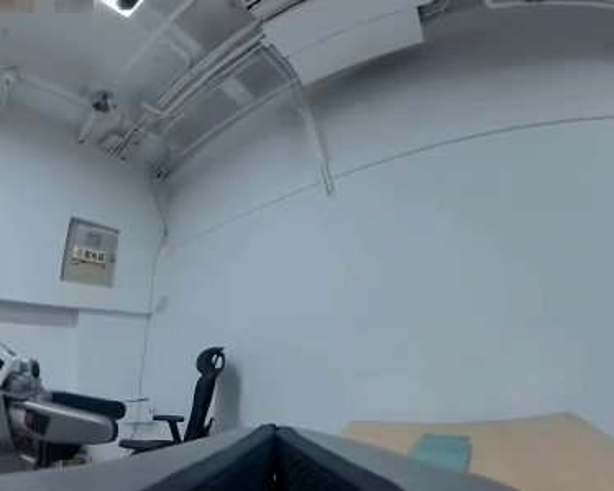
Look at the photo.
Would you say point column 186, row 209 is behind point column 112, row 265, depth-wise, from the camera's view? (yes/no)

Yes

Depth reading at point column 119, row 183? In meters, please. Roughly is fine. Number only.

2.0

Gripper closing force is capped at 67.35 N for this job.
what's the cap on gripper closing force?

67.35 N

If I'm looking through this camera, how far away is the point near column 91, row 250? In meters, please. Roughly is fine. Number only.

1.6

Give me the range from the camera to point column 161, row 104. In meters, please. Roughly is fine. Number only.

1.8

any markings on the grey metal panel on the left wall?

Yes, it has a label with dark Chinese characters and a warning triangle.

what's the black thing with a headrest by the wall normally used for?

Sitting on

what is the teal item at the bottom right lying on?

It's lying on a light tan, wood-coloured tabletop.

